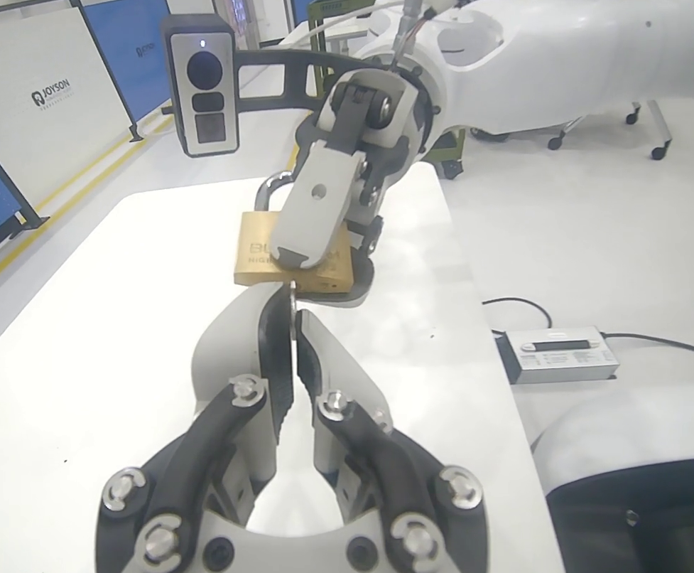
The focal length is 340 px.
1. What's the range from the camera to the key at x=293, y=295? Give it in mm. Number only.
124
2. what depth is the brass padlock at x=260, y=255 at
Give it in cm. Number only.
12
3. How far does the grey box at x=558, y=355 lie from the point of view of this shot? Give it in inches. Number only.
37
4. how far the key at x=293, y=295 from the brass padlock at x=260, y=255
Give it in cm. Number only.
2
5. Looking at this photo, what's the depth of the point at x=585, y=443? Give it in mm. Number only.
511
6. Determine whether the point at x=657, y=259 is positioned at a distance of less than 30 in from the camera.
nope
